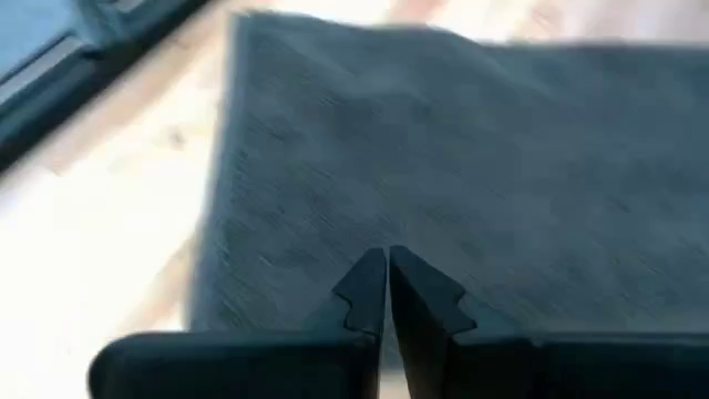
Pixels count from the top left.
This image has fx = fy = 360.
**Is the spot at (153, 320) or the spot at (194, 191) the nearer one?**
The spot at (153, 320).

